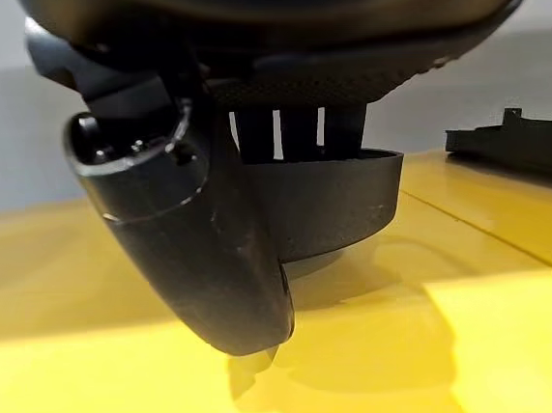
<question>How far is point (267, 287) from me, looking through this camera in mm? Roughly is fine. Format: JSON</question>
<answer>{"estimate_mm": 77}</answer>
<question>How far back from the lens is point (477, 307) in mm? Roughly is fine. Format: JSON</question>
<answer>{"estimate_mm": 118}</answer>
<question>Let me know the depth of point (242, 305). Use mm. Roughly is fine. Format: JSON</question>
<answer>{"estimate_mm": 74}</answer>
<question>distance point (342, 215) and point (477, 307)
Use mm. Roughly is fine. Format: JSON</question>
<answer>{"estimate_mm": 78}</answer>
<question>What is the direct line distance between point (347, 300) and point (242, 305) in mm? Roughly is fine. Format: JSON</question>
<answer>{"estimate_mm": 76}</answer>
<question>Quick one: depth of point (375, 215) in mm? Roughly is fine. Format: JSON</question>
<answer>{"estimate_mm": 92}</answer>
